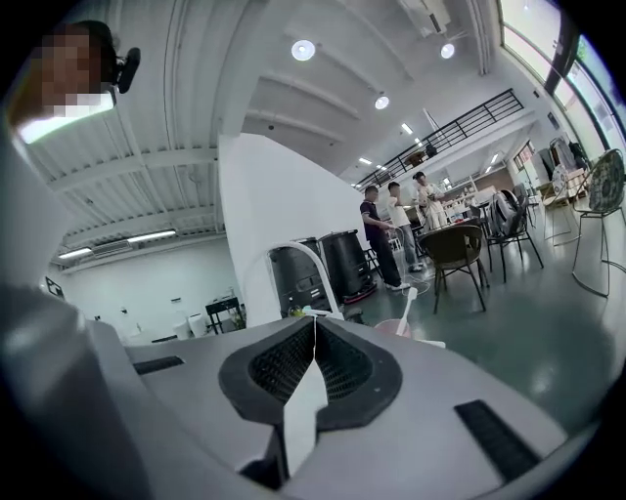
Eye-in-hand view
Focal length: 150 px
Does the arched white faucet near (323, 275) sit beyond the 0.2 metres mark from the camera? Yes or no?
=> Yes.
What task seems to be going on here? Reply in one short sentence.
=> A gripper seems to be reaching towards small items such as a white toothbrush-like object and a pinkish cup.
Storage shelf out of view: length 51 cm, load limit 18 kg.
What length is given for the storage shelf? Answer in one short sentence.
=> The storage shelf's length is given as 51 cm.
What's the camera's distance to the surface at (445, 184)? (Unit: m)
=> 3.65
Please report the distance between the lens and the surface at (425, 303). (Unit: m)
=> 1.17
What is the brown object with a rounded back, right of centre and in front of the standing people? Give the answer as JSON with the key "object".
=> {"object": "chair"}
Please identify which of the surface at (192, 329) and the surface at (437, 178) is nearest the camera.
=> surface at (192, 329)
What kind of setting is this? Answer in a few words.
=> A large indoor room with a high ceiling
